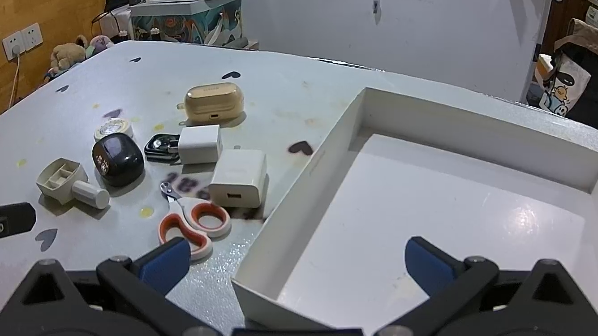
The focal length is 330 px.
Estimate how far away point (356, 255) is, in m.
0.24
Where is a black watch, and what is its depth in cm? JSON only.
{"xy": [160, 145], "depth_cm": 33.9}
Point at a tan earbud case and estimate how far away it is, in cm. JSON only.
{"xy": [214, 101], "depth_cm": 37.7}
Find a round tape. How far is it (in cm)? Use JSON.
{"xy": [114, 128], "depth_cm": 35.7}
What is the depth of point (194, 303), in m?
0.21
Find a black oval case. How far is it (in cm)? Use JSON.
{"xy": [118, 158], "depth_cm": 29.4}
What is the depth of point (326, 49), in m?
1.19
